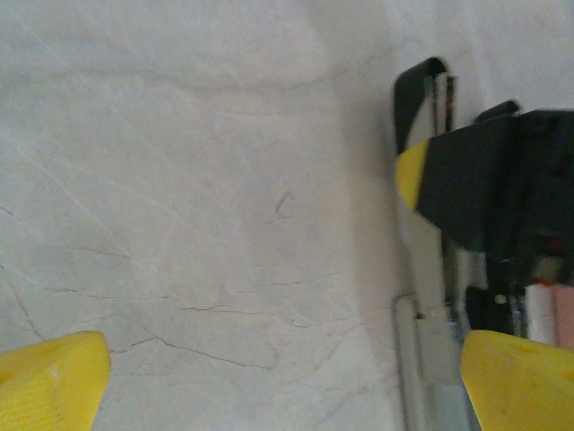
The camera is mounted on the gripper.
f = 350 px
(1) please estimate depth for the spot at (389, 274)
Solution: 218 millimeters
(2) Tell me if the spot at (369, 83) is nearer to the camera than 110 millimeters.
Solution: No
(3) How far would I have to move to get from the spot at (389, 274) to the spot at (423, 338) in a straight line?
Solution: 43 millimeters
(4) What is the distance between the camera and the spot at (152, 184)?
Solution: 157 millimeters
(5) From this vantage point, how far off is the spot at (116, 47)?
Solution: 155 millimeters
